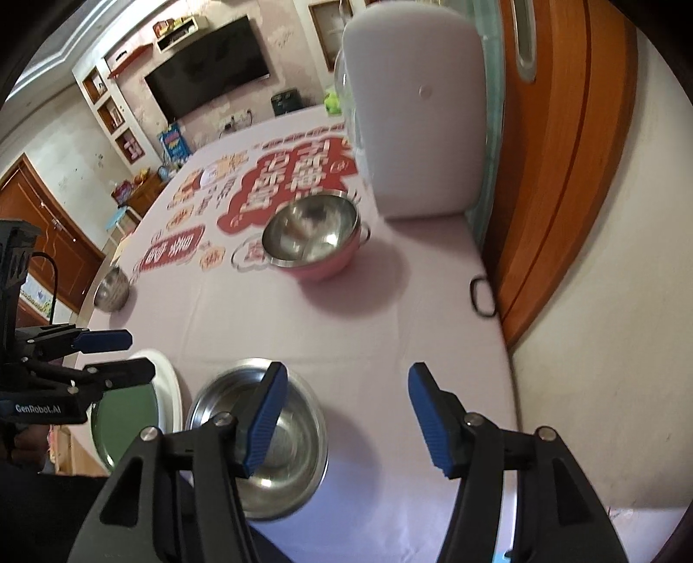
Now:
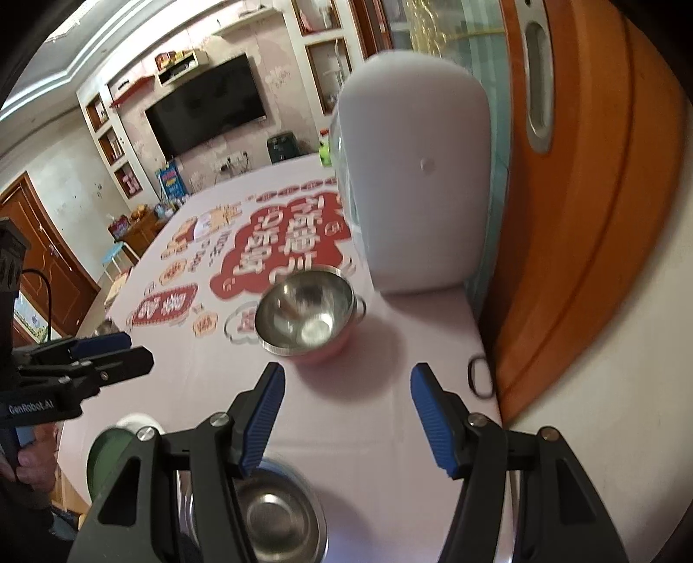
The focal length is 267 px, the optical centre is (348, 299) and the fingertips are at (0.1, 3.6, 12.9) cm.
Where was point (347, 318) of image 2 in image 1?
[351, 235]
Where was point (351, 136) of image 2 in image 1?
[355, 70]
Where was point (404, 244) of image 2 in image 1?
[406, 167]
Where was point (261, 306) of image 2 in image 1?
[268, 226]
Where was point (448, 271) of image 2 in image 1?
[449, 198]
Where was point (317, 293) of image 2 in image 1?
[323, 214]
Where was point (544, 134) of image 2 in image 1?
[531, 65]
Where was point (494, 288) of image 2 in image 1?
[494, 217]
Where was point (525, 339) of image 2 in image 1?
[519, 260]
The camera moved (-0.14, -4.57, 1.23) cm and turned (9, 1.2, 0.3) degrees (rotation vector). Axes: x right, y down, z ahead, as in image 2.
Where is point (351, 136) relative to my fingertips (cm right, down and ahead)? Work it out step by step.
Match in image 1: (355, 70)
Lens distortion: too large to triangulate
Depth ~ 18.7 cm
Right of the camera ~ 0.3 cm
Down from the camera ~ -13.2 cm
Offset = (right, down, depth) - fingertips = (0.3, -13.2, 18.7) - (0.1, 3.6, 12.9) = (0.2, -16.8, 5.8) cm
Between the fingers? no
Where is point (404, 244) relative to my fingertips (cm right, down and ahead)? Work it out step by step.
Match in image 1: (406, 167)
Lens distortion: too large to triangulate
Depth ~ 26.9 cm
Right of the camera ~ 5.9 cm
Down from the camera ~ -5.7 cm
Offset = (right, down, depth) - fingertips = (5.9, -5.7, 26.9) - (0.1, 3.6, 12.9) = (5.8, -9.3, 14.0) cm
Between the fingers? no
